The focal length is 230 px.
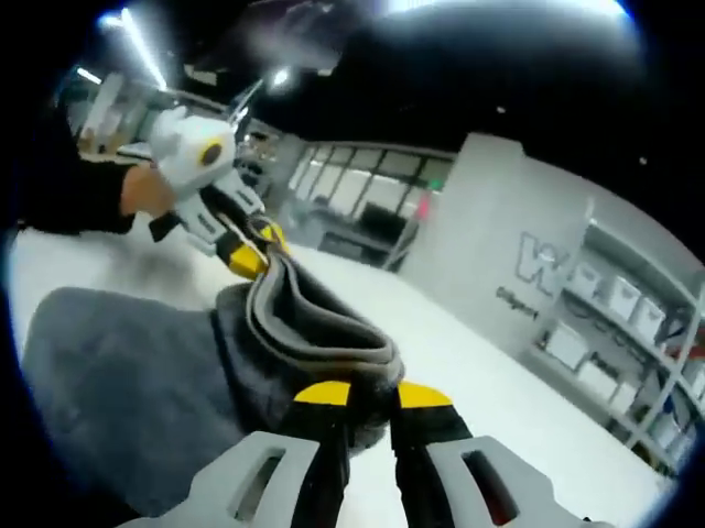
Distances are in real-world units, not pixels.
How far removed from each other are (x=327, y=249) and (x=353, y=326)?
214.6 cm

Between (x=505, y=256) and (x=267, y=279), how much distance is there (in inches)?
100.11

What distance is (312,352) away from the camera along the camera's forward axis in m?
0.119

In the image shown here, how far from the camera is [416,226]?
8.572 ft

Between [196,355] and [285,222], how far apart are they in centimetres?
247.2

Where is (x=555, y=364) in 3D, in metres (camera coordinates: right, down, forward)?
(1.463, 0.701, 1.281)

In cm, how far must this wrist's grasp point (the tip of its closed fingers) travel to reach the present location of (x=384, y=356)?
2.8

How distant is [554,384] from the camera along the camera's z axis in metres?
1.550

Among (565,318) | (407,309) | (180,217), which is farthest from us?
(565,318)

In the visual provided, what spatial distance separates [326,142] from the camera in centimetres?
534.4

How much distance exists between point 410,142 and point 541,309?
3.511 metres

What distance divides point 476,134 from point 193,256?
126.65 inches

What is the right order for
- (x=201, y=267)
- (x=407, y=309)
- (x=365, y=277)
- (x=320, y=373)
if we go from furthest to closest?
(x=365, y=277), (x=407, y=309), (x=201, y=267), (x=320, y=373)

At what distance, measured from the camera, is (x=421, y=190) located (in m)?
3.587

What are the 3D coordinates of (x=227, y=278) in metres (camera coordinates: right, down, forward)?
(-0.211, 0.006, 0.306)

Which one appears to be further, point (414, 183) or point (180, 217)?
point (414, 183)

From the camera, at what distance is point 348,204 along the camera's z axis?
4.554 m

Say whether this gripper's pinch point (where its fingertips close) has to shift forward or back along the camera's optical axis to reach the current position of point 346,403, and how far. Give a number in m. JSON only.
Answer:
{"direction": "back", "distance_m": 0.044}

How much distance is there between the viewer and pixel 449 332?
60.2 cm

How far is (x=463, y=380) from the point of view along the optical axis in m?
0.368

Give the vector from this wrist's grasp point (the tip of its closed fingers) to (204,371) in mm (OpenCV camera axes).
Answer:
(-133, 16, 3)

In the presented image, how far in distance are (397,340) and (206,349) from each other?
31.9cm

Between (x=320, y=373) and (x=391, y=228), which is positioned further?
(x=391, y=228)

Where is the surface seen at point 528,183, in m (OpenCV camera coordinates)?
(1.828, -1.049, 2.057)

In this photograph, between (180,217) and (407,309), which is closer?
(180,217)

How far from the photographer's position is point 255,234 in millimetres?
215

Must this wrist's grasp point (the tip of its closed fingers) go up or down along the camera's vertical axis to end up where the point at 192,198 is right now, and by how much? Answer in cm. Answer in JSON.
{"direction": "up", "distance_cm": 13.2}
